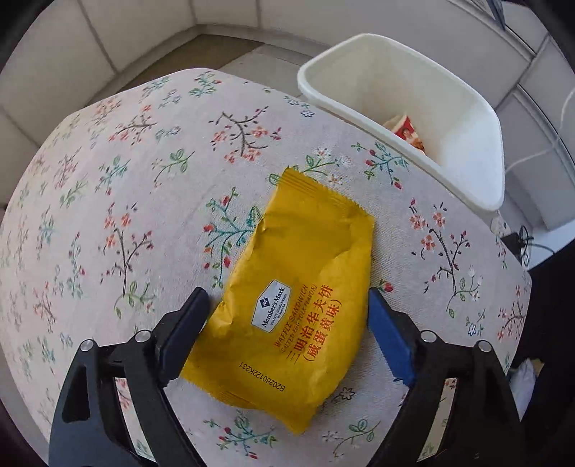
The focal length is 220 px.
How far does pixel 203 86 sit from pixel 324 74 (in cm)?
12.2

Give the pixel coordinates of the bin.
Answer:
[478,172]

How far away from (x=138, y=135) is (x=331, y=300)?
19.8 cm

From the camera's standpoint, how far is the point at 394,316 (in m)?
0.084

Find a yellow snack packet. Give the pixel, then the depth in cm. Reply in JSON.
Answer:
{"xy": [298, 298], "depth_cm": 10.6}

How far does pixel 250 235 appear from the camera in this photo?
12.2 cm

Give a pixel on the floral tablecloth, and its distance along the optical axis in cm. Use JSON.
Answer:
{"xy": [144, 201], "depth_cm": 12.9}

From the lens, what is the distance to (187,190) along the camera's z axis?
13.1 cm

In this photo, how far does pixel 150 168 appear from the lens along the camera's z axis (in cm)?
13.6

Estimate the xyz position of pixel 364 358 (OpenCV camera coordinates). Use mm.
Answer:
(43, 69, 103)

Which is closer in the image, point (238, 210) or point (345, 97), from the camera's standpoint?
point (238, 210)

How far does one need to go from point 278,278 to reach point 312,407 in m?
0.071

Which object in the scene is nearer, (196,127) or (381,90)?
(196,127)

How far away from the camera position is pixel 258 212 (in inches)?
4.96

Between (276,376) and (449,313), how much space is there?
4.43 inches

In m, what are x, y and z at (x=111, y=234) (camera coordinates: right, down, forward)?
(-0.126, 0.000, 0.123)

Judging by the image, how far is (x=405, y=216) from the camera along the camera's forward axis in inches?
4.93

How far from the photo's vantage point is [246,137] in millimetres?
141

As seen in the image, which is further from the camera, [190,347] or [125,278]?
[125,278]

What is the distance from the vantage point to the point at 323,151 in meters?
0.137
